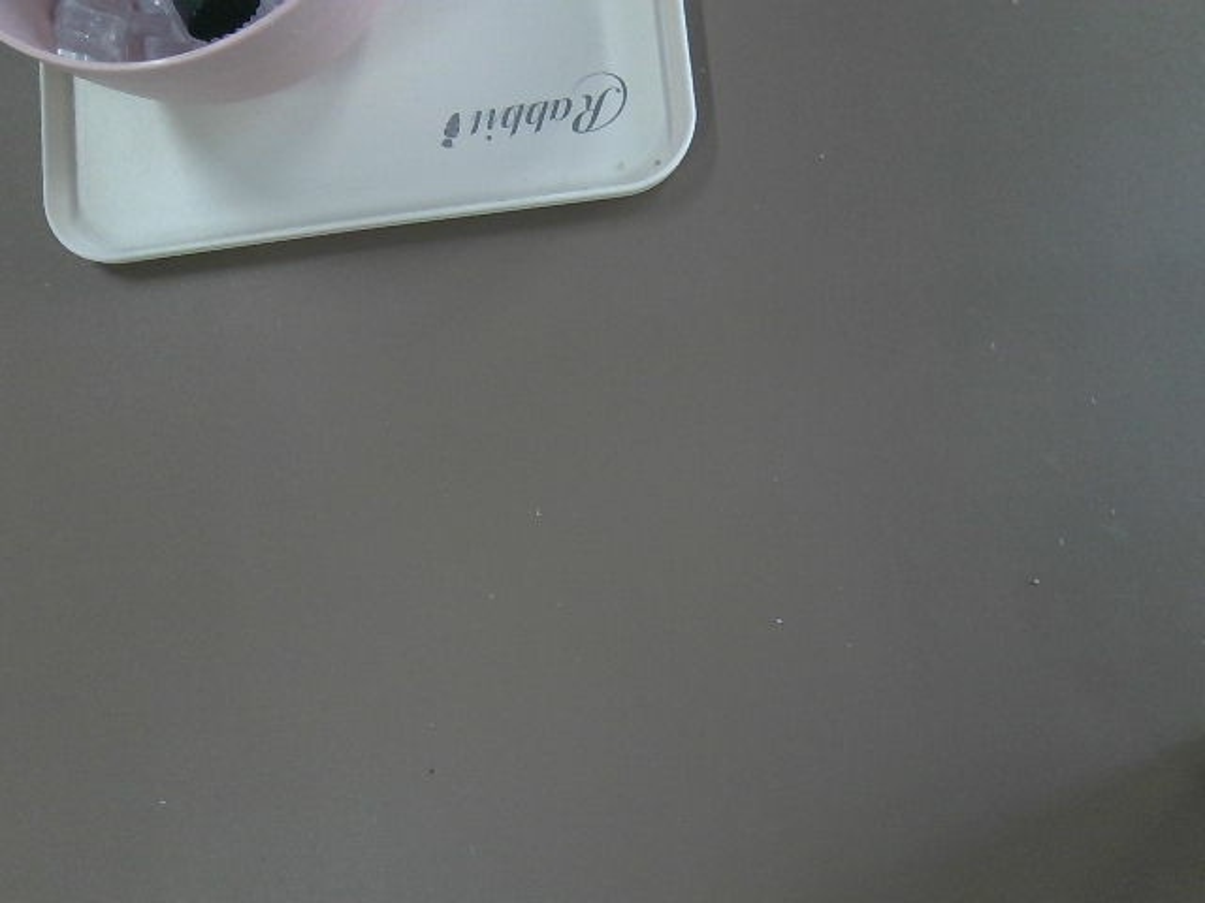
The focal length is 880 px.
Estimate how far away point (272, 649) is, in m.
0.393
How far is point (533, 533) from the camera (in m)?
0.387
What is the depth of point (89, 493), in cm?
40.7
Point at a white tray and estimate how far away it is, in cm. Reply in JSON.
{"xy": [377, 153], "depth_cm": 40.5}
